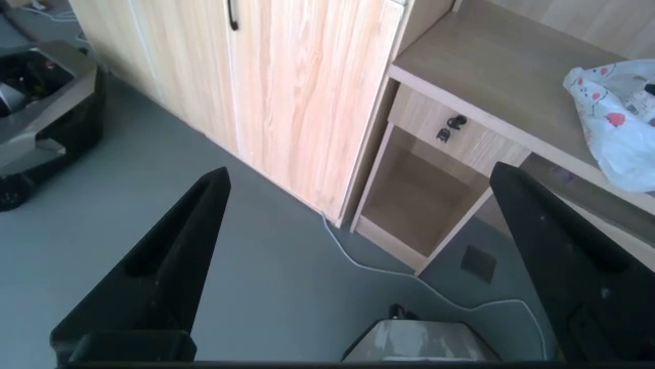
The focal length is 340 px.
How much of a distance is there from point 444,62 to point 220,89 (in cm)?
65.7

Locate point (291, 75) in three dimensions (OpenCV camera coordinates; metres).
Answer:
(-0.082, -0.285, 0.819)

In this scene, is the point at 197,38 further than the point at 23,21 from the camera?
No

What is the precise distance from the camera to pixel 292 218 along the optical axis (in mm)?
1207

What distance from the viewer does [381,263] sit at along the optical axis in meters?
1.14

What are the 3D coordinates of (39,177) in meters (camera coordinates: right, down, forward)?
(-0.947, -0.047, 1.109)

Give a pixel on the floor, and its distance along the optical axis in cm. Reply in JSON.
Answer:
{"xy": [265, 255], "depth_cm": 111.4}

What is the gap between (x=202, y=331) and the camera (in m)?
0.96

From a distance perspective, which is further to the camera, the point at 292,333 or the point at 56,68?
the point at 56,68

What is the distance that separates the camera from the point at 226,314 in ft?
3.26

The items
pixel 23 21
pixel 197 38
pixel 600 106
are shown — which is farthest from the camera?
pixel 23 21

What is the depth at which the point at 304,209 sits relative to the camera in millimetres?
1233

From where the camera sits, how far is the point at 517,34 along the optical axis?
0.80 meters

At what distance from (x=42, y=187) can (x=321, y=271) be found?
1.00m

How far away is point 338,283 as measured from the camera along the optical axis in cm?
108.9

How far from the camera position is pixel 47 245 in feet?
3.41

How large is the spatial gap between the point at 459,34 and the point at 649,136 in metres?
0.42

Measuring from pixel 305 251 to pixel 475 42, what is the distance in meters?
0.78
